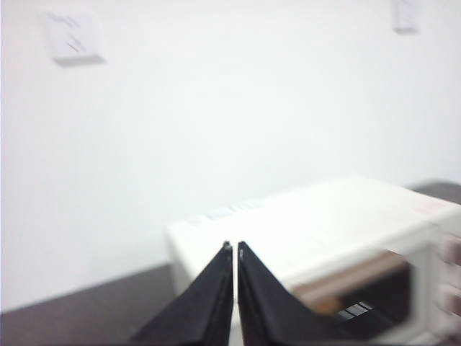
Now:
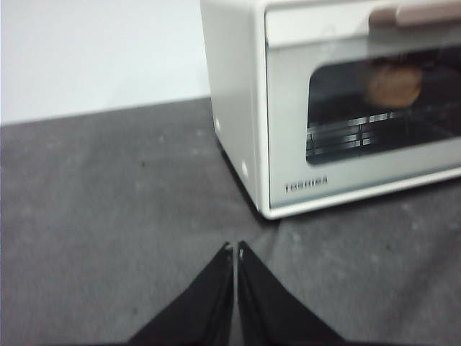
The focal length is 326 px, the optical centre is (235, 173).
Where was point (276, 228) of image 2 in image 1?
out of view
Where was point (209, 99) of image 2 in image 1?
[169, 265]
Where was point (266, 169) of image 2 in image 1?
out of view
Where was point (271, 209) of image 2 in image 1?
out of view
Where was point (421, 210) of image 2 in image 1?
out of view
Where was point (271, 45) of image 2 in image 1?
hidden
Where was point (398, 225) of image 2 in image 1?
out of view
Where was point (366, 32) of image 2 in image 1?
hidden
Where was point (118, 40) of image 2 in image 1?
[86, 230]
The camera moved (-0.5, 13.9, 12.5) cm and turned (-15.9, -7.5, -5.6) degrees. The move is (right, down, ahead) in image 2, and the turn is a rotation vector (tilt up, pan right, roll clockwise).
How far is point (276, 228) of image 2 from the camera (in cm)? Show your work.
Same point in image 1: out of view, so can't triangulate
Estimated depth ≈ 32.0 cm
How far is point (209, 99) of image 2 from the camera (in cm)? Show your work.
Same point in image 1: (169, 265)
Lens distortion: small
Corrected for the turn = (169, 265) rotated by (15.9, 7.5, 5.6) degrees = (210, 167)
Shift in y = 167 - 99 = 68 px
Pixels from centre = 167 - 173 = -6 px
Depth = (focal length * move down - pixels from centre * move ahead) / shift = (326 * 13.9 - (-6) * 12.5) / 68 = (4531.4 - (-75)) / 68 = 4606.4 / 68 = 67.7 cm
